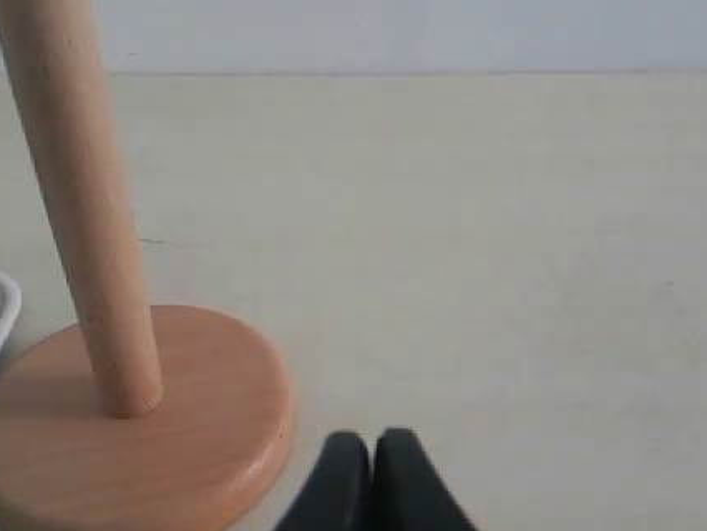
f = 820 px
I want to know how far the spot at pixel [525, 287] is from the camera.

43.1 centimeters

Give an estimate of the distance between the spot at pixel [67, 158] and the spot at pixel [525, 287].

25.6 centimeters

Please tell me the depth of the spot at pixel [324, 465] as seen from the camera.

10.0 centimeters

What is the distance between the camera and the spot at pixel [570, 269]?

44.2 centimeters

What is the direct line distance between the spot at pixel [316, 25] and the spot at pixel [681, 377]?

40.3 centimeters

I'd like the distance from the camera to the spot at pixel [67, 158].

25.1 centimeters

